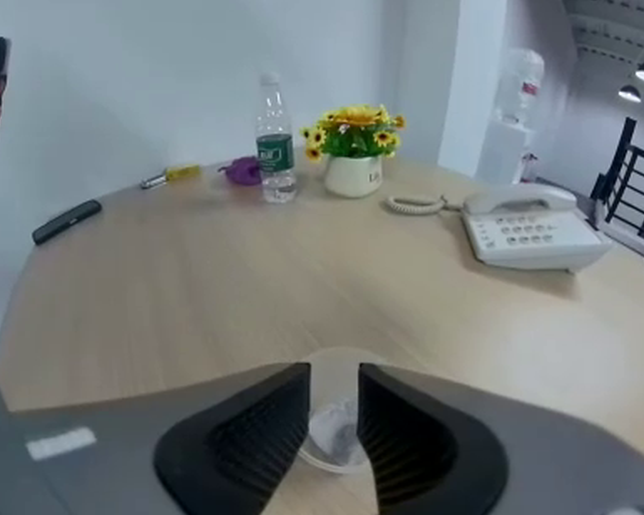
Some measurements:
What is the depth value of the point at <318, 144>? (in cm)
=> about 40.9 cm
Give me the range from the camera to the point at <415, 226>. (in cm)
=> about 40.2 cm
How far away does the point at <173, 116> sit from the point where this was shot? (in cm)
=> about 57.6 cm
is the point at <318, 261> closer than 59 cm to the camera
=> yes
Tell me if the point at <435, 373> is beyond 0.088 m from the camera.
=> yes
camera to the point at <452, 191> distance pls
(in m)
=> about 0.514 m
